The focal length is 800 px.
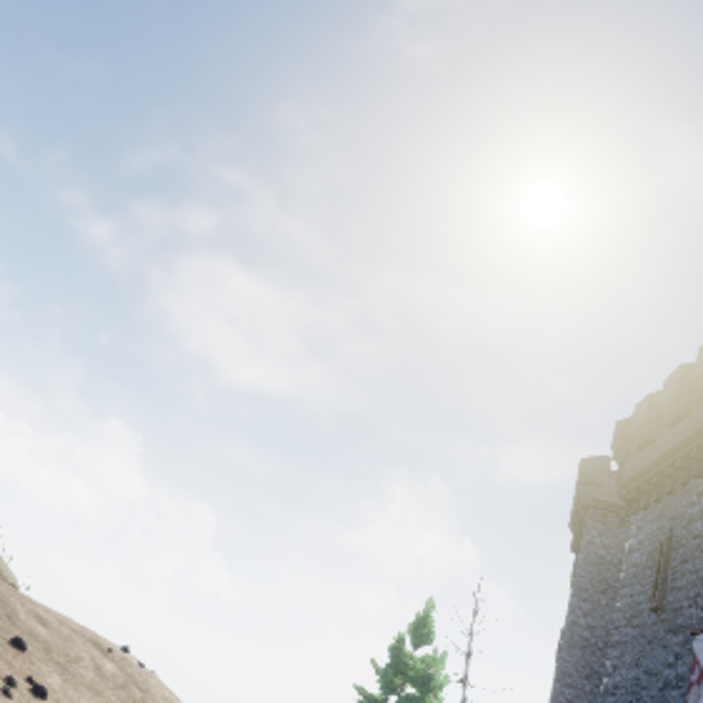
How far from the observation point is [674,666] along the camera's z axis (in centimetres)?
2481

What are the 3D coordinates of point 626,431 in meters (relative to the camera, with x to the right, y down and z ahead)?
(10.36, 3.07, 33.91)

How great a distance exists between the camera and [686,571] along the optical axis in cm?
2609

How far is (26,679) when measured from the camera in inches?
489

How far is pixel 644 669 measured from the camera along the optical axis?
87.7 ft

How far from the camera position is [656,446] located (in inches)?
1206

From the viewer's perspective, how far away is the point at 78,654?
52.1 ft

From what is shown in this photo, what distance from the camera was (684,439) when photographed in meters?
28.2

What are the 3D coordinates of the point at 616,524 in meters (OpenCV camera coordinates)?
(15.41, 10.39, 52.58)

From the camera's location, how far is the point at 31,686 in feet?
40.4

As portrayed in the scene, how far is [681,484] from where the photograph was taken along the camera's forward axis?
28.2 m
